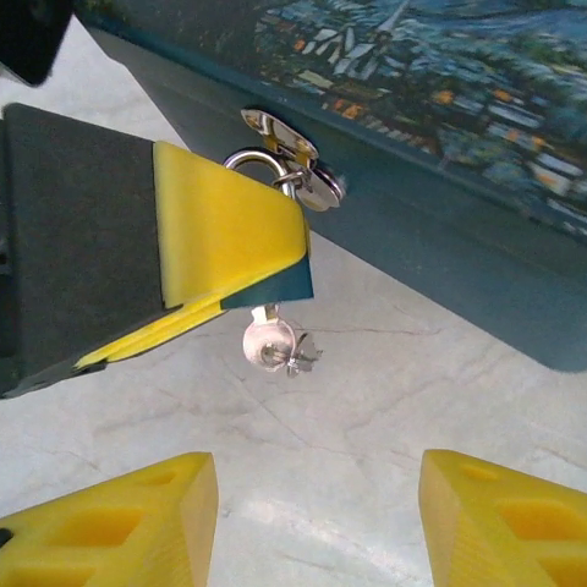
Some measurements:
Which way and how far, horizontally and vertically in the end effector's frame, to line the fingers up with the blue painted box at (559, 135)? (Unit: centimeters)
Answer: Move the gripper 4.1 centimeters to the right and 6.1 centimeters up.
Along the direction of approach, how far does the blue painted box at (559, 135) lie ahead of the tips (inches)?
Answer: 0.7 inches in the pointing direction.
